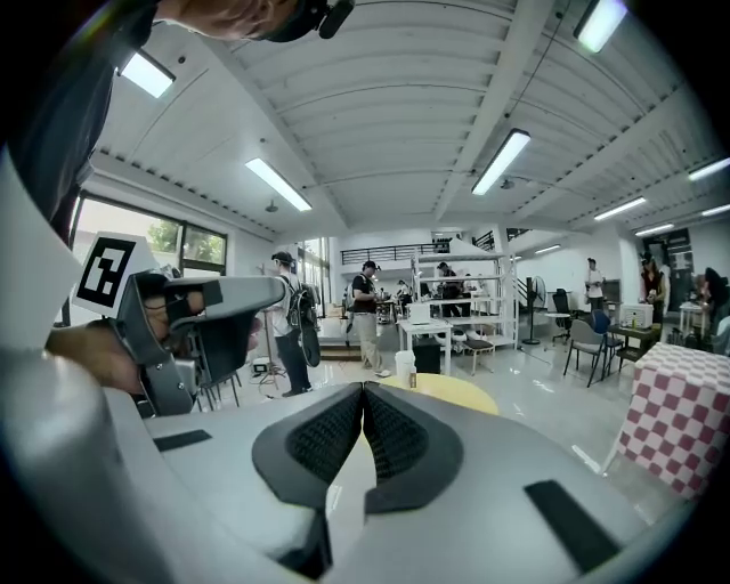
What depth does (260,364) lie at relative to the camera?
2.411 meters

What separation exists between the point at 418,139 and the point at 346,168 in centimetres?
101.2

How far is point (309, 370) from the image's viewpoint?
8.968 feet

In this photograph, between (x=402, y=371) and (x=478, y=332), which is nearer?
(x=402, y=371)

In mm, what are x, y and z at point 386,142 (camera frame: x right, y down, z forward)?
(252, -1783, 1592)

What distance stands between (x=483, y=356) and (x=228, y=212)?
5.335 m

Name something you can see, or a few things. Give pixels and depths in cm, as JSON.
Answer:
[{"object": "table", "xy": [456, 395], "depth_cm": 65.9}]

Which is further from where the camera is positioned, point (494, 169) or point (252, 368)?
point (252, 368)

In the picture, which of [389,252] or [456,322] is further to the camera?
[389,252]

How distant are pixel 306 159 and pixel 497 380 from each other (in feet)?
12.238

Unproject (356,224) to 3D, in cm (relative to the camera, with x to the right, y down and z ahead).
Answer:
(-18.2, -161.7, 372.1)

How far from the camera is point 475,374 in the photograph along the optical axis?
207.9cm

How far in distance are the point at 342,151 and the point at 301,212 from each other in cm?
171.3

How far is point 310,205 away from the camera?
7.535ft

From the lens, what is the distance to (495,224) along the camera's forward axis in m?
3.155

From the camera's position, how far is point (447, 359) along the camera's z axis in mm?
2052

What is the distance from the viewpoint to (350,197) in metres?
2.820

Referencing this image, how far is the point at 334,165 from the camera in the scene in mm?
1975
